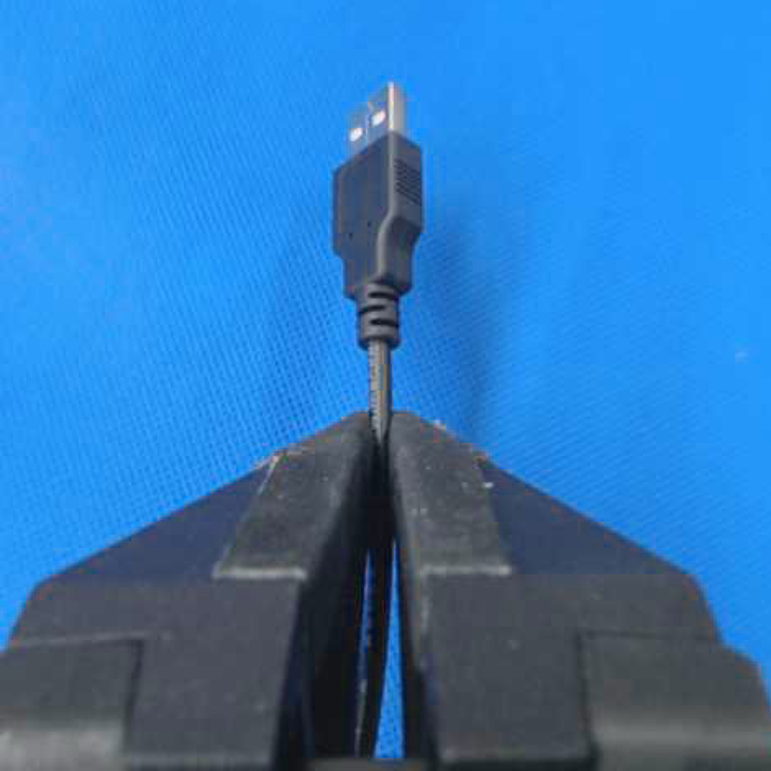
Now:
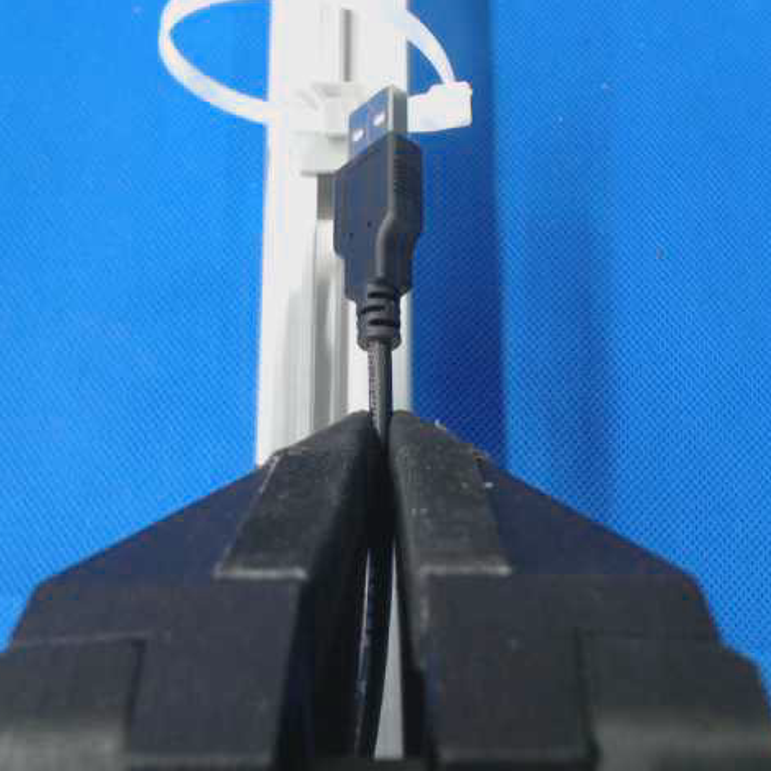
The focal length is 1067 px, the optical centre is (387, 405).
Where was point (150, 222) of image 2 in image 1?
[738, 628]
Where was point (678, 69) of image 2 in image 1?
out of view
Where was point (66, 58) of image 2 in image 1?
[654, 353]
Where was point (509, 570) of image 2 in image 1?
on the gripper
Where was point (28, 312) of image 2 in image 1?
hidden
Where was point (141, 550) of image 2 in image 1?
on the gripper
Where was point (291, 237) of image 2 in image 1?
out of view
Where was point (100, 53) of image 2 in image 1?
[700, 358]
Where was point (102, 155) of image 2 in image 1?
[685, 508]
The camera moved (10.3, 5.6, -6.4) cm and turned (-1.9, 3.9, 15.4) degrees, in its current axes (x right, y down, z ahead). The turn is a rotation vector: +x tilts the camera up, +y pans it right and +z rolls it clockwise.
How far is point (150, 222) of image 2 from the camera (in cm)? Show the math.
In image 1: (738, 628)
Lens distortion: small
Without the rotation = (738, 628) rotated by (1.9, -3.9, -15.4) degrees = (699, 499)
Parallax in x = 699 - 150 = 549 px
Pixels from centre = 699 - 387 = 312 px
Depth = (focal length * move right - pixels from centre * move ahead) / parallax = (1067 * 10.3 - 312 * (-6.4)) / 549 = (10990.1 - (-1996.8)) / 549 = 12986.9 / 549 = 23.7 cm
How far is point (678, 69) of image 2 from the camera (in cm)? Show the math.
In image 1: out of view, so can't triangulate
Depth ≈ 25.6 cm
